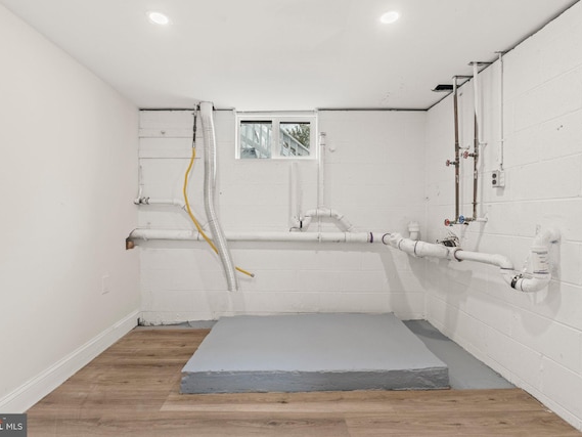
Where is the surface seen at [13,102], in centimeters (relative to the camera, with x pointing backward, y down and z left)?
(-142, -66, 158)

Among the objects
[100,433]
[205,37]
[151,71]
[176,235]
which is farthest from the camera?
[176,235]

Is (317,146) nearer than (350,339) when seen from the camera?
No

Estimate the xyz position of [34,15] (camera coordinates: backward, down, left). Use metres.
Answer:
(-1.45, -1.17, 1.48)

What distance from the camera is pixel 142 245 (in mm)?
2715

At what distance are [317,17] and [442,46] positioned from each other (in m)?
0.90

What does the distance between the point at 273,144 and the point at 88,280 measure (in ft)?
6.84

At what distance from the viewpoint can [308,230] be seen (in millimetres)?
2779

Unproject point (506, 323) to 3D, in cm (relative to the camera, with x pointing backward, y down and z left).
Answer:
(-182, 72, -148)

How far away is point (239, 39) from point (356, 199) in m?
1.80

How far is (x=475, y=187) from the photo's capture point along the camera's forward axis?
1.99 m

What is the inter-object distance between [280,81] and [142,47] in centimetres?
102

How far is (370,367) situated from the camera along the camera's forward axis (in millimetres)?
1721

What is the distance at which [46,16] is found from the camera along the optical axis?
57.4 inches

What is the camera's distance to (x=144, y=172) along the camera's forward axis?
2716 millimetres

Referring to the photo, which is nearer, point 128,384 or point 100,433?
point 100,433

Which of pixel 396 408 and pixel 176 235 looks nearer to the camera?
pixel 396 408

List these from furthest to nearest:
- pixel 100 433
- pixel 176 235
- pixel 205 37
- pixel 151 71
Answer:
pixel 176 235 > pixel 151 71 > pixel 205 37 > pixel 100 433

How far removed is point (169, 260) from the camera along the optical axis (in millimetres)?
2734

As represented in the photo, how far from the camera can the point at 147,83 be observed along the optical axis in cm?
221

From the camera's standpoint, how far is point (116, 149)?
234 cm

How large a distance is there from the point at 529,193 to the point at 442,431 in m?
1.48

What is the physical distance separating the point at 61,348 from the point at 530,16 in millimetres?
3584
